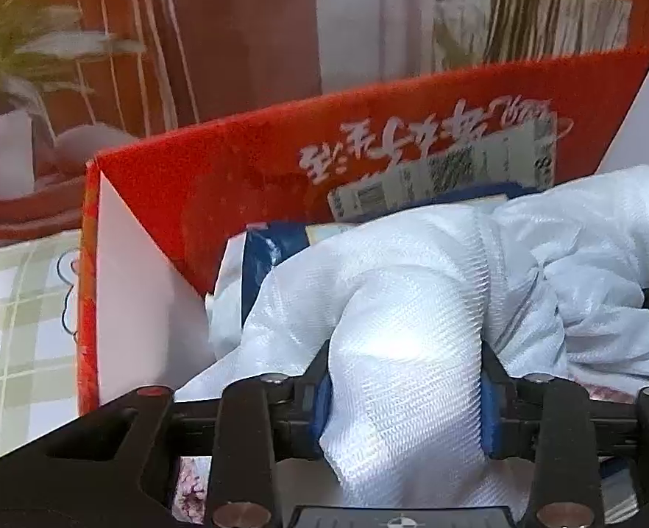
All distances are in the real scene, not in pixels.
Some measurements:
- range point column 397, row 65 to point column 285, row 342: 29.9 cm
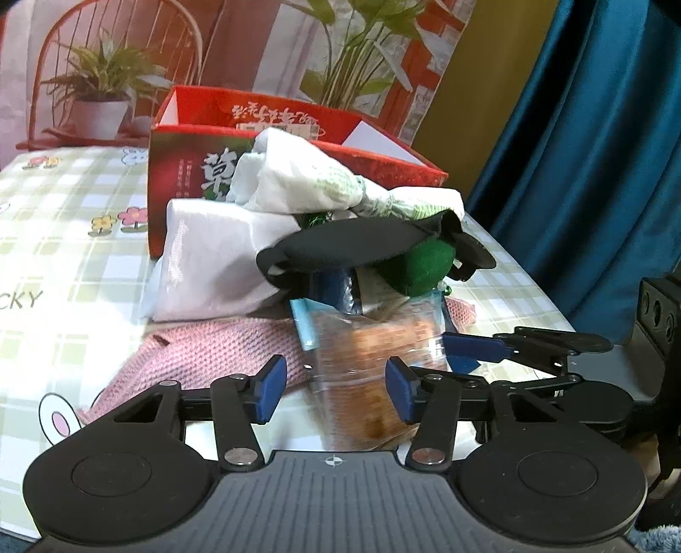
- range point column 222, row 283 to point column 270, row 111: 31.7 cm
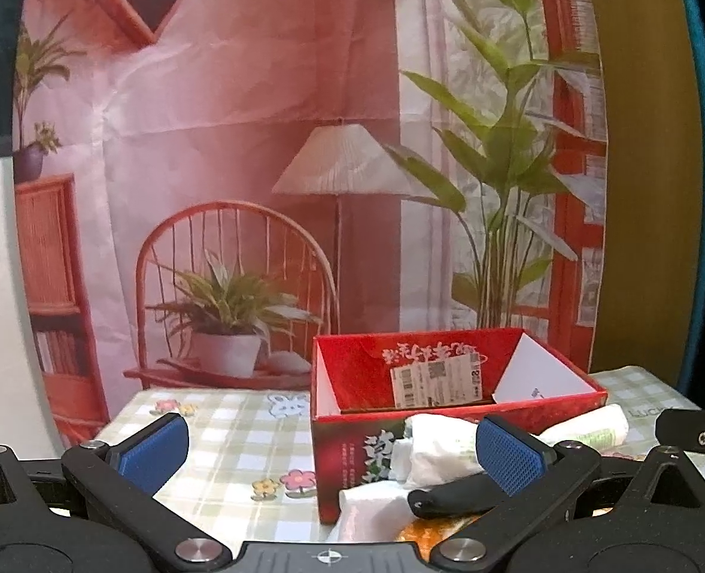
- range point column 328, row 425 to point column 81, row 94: 78.5 cm
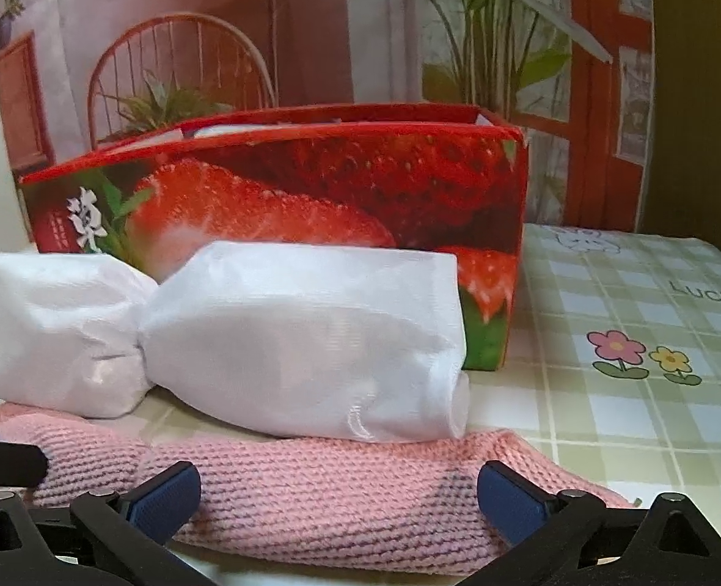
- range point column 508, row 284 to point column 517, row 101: 40.6 cm
